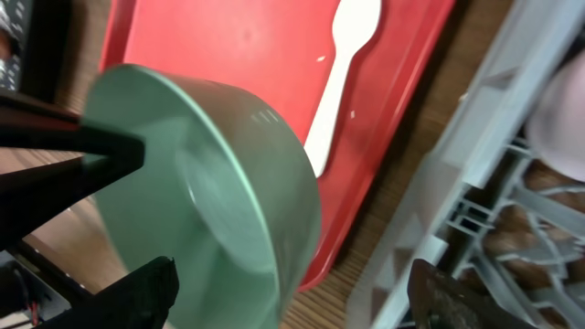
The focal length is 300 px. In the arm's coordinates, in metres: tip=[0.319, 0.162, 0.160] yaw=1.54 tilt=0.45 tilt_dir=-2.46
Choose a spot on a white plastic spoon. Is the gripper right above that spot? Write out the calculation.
White plastic spoon: at (356, 18)
Spot straight below the gripper: (289, 272)
Gap right in the picture ~ 0.004 m
Gap up in the picture ~ 0.133 m
Picture right, in the arm's axes = (cos(yaw), sin(yaw)) = (cos(1.54), sin(1.54)) = (0.031, 1.000)
Picture up, in the arm's axes = (-sin(yaw), cos(yaw)) = (-1.000, 0.031)
Move = gap right * picture right + gap up * picture up = 0.004 * (0.031, 1.000) + 0.133 * (-1.000, 0.031) = (-0.133, 0.008) m
New position = tip + move = (0.319, 0.162) + (-0.133, 0.008) = (0.186, 0.170) m
Length of the move = sqrt((-0.133)**2 + 0.008**2) = 0.133 m
Lined up (within 0.02 m)? 0.133 >= 0.02, so no
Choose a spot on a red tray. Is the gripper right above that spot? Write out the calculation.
Red tray: at (252, 45)
Spot straight below the gripper: (289, 272)
Gap right in the picture ~ -0.088 m
Gap up in the picture ~ 0.124 m
Picture right, in the arm's axes = (cos(yaw), sin(yaw)) = (cos(1.54), sin(1.54)) = (0.031, 1.000)
Picture up, in the arm's axes = (-sin(yaw), cos(yaw)) = (-1.000, 0.031)
Move = gap right * picture right + gap up * picture up = -0.088 * (0.031, 1.000) + 0.124 * (-1.000, 0.031) = (-0.127, -0.084) m
New position = tip + move = (0.319, 0.162) + (-0.127, -0.084) = (0.192, 0.078) m
Length of the move = sqrt((-0.127)**2 + (-0.084)**2) = 0.152 m
Lined up (within 0.02 m)? 0.152 >= 0.02, so no
